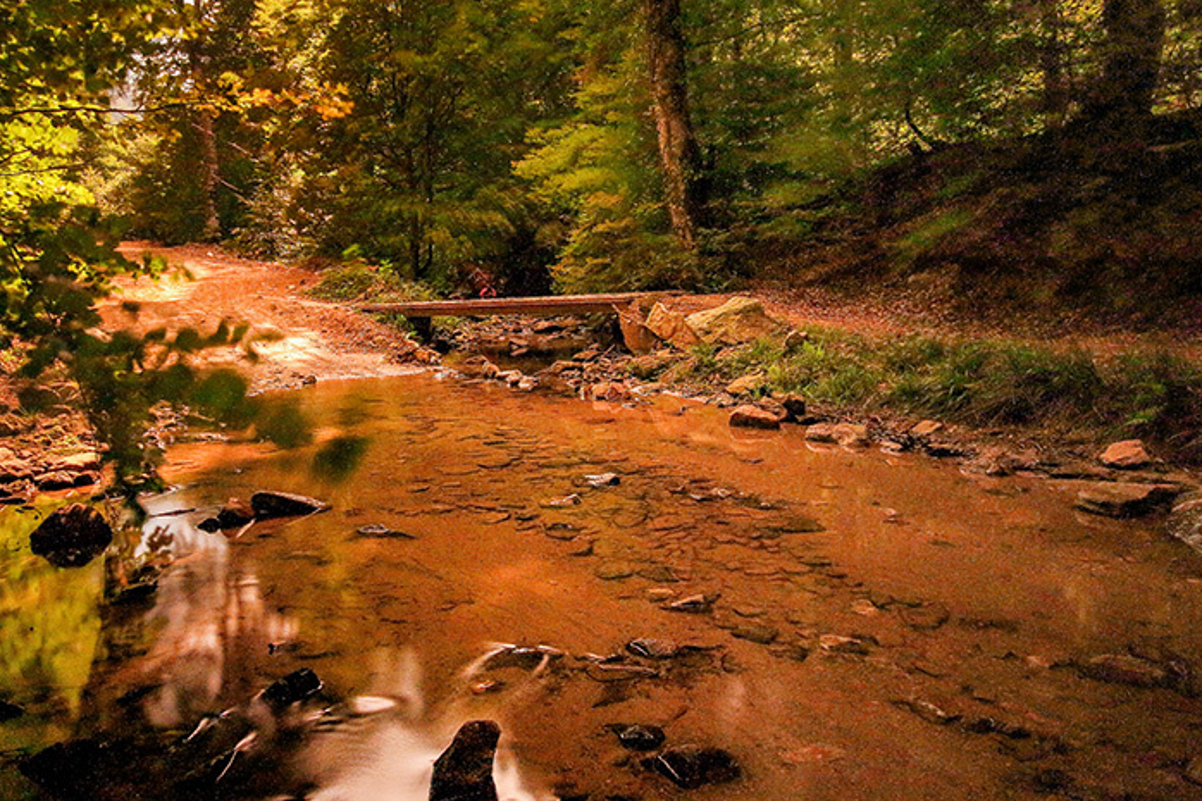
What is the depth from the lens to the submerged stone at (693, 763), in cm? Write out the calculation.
Edges: (654, 770), (733, 755)
Real size parallel to the image plane ≈ 26.5 cm
Apparent size = √((733 − 654)² + (770 − 755)²) = 80 px
Focal length ≈ 690 px
Depth = focal length × real size / apparent size = 690 × 26.5 / 80 = 228.6 cm
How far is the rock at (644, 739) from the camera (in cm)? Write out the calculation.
Edges: (617, 736), (665, 738)
Real size parallel to the image plane ≈ 16.9 cm
Apparent size = √((665 − 617)² + (738 − 736)²) = 48 px
Depth = focal length × real size / apparent size = 690 × 16.9 / 48 = 242.9 cm
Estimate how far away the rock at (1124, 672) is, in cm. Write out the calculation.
Edges: (1081, 663), (1181, 677)
Real size parallel to the image plane ≈ 40.3 cm
Apparent size = √((1181 − 1081)² + (677 − 663)²) = 101 px
Depth = focal length × real size / apparent size = 690 × 40.3 / 101 = 275.3 cm
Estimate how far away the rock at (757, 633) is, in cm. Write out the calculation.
Edges: (731, 627), (777, 638)
Real size parallel to the image plane ≈ 21.6 cm
Apparent size = √((777 − 731)² + (638 − 627)²) = 47 px
Depth = focal length × real size / apparent size = 690 × 21.6 / 47 = 317.1 cm
